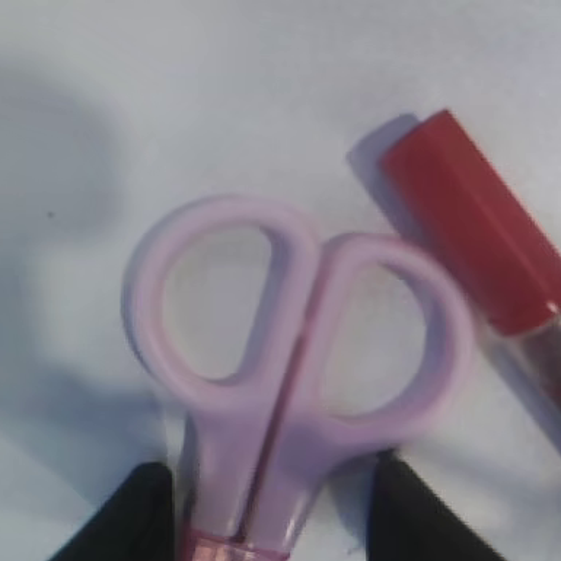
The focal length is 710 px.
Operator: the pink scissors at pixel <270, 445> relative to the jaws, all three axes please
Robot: Move 1mm to the left, 14mm up and 1mm back.
